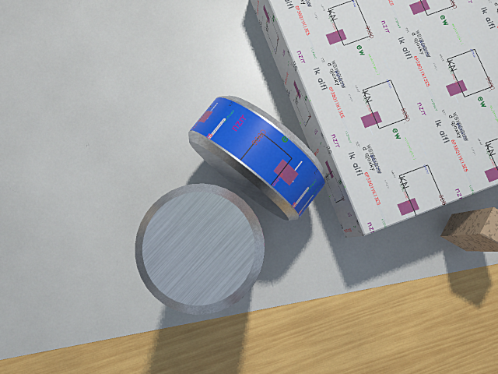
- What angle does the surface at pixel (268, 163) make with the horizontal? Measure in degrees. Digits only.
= 14
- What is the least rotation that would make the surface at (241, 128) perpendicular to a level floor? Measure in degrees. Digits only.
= 74
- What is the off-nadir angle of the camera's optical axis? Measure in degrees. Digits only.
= 8
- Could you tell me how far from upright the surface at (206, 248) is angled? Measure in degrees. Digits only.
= 90
